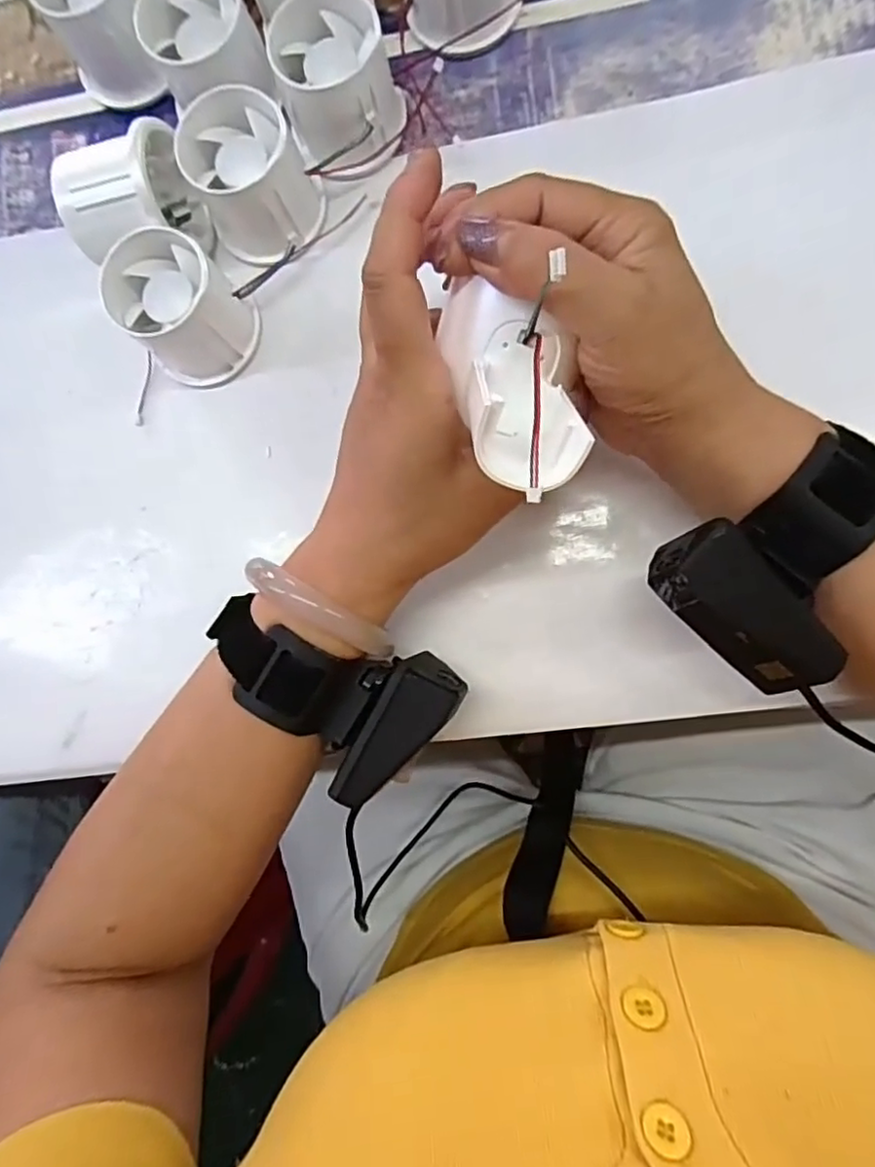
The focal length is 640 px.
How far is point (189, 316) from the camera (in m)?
0.281
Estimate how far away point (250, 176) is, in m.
0.282
